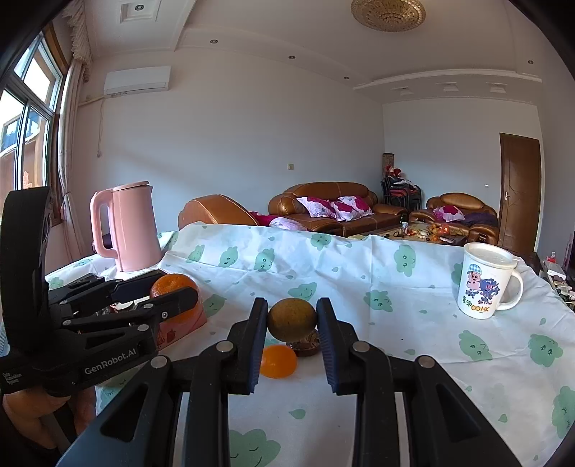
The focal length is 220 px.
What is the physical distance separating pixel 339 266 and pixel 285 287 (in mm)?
113

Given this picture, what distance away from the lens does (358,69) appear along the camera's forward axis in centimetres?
265.6

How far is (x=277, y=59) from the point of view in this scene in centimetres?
240.8

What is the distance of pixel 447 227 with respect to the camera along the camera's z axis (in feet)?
5.865

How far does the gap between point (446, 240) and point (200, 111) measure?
9.745 ft

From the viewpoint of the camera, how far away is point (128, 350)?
3.14 inches

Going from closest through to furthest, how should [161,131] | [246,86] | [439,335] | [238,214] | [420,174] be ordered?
[439,335] < [238,214] < [161,131] < [246,86] < [420,174]

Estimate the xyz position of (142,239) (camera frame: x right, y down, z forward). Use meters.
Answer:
(-0.367, -0.019, 0.458)

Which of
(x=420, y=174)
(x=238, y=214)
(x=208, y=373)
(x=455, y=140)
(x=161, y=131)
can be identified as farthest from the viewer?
(x=420, y=174)

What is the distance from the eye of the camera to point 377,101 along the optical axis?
380.0cm

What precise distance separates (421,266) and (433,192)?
421.7cm

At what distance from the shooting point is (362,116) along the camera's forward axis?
11.983ft

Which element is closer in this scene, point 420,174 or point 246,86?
point 246,86

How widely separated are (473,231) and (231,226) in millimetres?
3222

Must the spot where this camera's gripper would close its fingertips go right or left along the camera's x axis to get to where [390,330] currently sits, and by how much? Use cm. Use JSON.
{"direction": "right", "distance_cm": 12.6}

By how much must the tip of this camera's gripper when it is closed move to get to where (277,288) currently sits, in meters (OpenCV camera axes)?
(-0.022, 0.034, 0.249)

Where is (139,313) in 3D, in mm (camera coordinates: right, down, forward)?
(-92, 40, 108)

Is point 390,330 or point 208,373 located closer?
point 208,373

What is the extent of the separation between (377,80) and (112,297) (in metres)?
4.512

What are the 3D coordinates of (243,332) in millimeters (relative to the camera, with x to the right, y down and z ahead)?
(-20, 37, 91)

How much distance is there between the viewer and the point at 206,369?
6.4cm

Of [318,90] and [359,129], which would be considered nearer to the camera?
[318,90]

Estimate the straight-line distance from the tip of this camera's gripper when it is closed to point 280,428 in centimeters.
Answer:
11.2

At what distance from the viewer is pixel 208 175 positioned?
2.396 meters

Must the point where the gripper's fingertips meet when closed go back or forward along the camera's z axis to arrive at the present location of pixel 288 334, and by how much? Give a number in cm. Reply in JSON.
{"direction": "back", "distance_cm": 2.1}

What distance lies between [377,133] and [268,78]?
8.728 feet

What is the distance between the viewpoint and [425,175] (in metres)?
3.605
